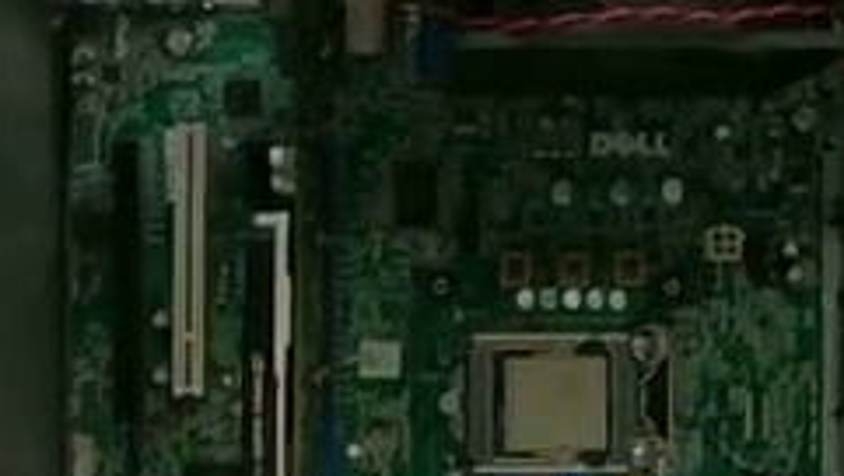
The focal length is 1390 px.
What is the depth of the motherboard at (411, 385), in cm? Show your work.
True span ≈ 24.3 cm
Edge pixels: (68, 385), (821, 385)
Span in pixels = 821 - 68 = 753 px
Distance from the camera = focal length · true span / span in pixels = 1390 · 24.3 / 753 = 44.9 cm
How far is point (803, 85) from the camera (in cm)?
45.2
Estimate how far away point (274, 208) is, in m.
0.390
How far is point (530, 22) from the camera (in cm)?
30.6
